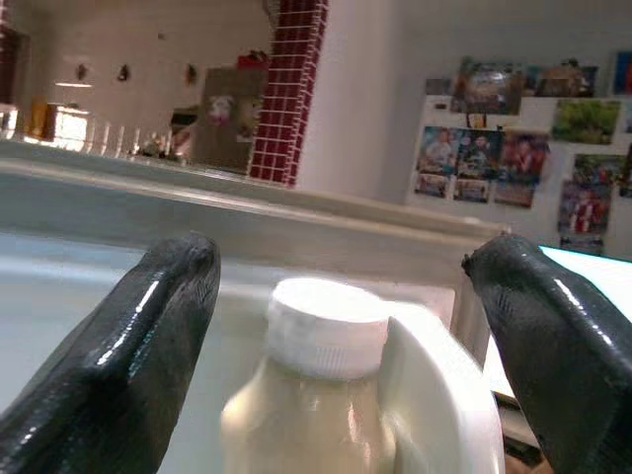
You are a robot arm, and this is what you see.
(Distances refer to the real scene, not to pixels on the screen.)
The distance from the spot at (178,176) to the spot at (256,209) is 0.034 metres.
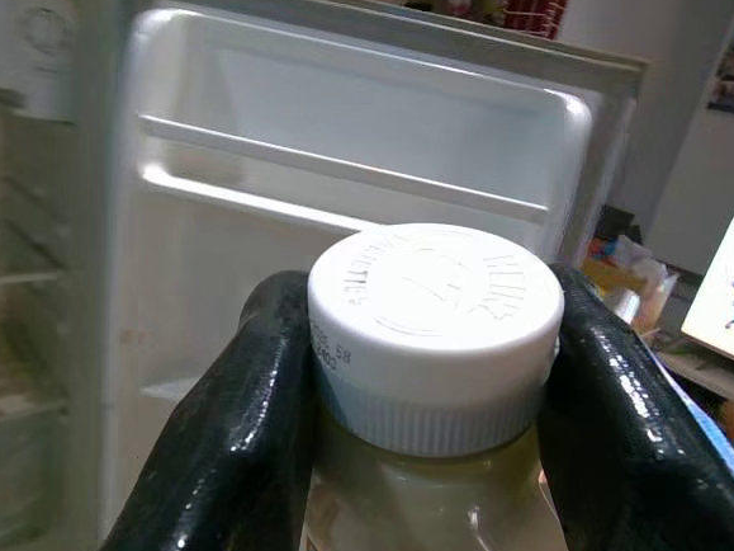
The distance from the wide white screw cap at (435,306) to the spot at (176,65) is 0.389 metres.
